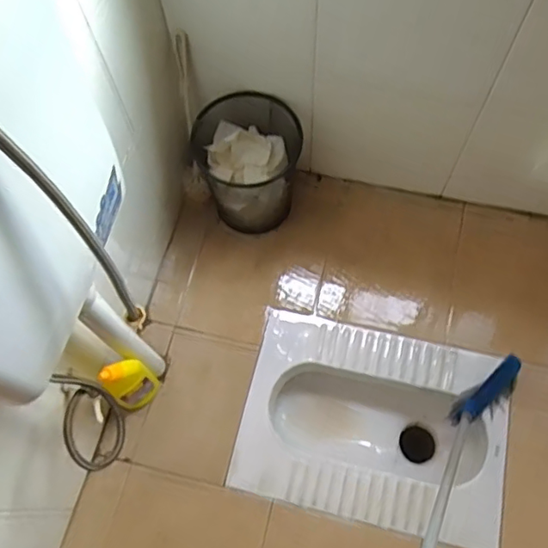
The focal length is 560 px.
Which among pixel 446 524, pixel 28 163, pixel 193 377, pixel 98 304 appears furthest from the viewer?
pixel 193 377

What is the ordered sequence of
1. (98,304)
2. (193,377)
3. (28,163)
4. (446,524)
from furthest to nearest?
1. (193,377)
2. (446,524)
3. (98,304)
4. (28,163)

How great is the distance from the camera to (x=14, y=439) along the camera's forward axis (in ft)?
2.708

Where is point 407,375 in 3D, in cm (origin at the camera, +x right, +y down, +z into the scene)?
(28.0, 21.3, 116.4)

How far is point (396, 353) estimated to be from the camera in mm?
1179

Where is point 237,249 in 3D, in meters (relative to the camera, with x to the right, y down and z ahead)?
(-0.084, -0.057, 1.263)

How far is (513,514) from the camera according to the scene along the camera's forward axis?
41.45 inches

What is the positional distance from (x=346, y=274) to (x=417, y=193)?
26.3 cm

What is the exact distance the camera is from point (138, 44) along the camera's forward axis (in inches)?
36.68

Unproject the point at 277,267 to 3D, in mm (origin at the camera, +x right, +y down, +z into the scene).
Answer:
(8, -14, 1263)

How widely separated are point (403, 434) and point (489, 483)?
217 millimetres

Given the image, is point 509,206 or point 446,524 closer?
point 446,524

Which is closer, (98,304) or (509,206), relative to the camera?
(98,304)

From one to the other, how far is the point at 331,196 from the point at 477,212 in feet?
1.113

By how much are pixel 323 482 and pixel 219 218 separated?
593mm

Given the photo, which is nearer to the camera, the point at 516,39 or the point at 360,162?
the point at 516,39

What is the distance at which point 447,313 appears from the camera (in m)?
1.215

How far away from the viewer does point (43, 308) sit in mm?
600

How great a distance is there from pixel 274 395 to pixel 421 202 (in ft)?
1.831

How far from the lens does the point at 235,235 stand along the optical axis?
125.8 centimetres

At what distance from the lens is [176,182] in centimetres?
120.1

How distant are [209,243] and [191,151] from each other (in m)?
0.205

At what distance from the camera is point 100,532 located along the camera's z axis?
1.065m
